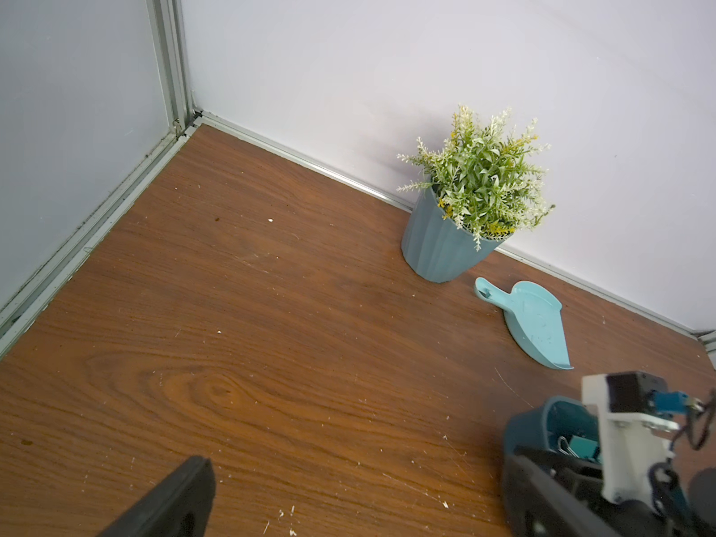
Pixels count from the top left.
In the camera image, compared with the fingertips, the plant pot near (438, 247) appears higher.
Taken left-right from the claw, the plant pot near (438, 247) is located 5 inches to the right.
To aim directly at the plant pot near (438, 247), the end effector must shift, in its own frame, down.
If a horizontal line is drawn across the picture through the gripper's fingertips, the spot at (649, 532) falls below it.
